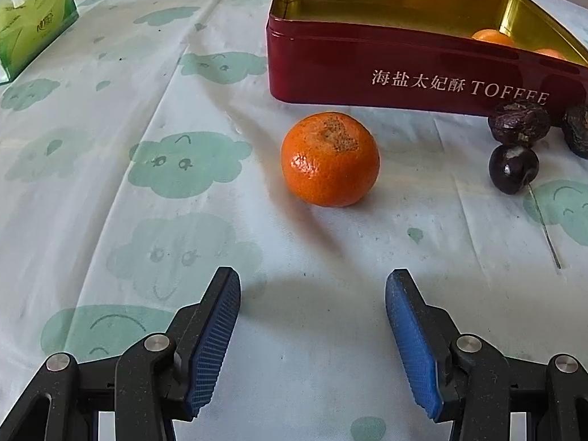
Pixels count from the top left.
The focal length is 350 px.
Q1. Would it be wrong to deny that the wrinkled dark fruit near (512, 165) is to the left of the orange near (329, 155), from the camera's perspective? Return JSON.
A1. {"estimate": "no"}

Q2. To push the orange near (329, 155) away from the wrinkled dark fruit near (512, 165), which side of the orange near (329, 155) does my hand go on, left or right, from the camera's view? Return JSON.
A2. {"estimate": "right"}

